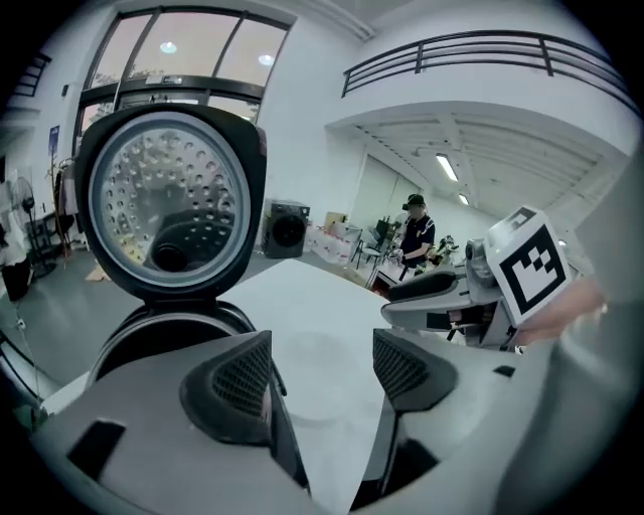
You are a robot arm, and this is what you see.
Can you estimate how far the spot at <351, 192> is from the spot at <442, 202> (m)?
4.03 meters

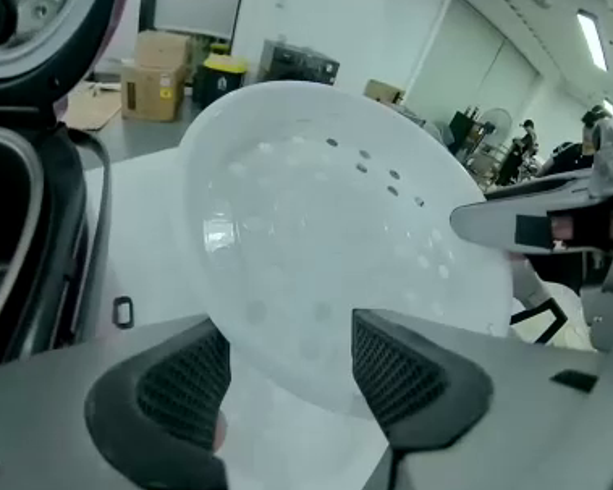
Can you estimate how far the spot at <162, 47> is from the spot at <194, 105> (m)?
0.68 meters

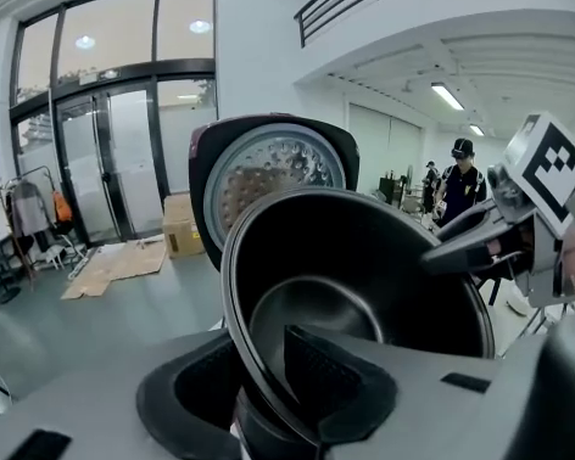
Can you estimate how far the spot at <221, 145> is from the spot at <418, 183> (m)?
6.67 meters

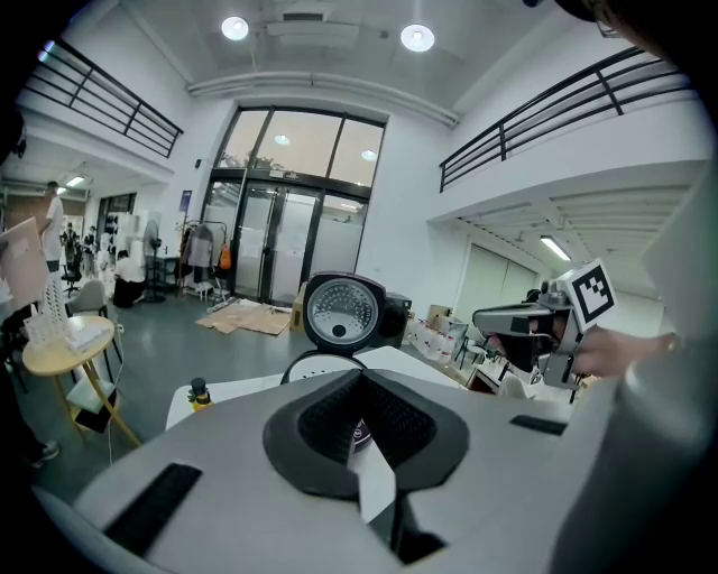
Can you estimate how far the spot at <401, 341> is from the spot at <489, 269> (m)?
3.06 meters

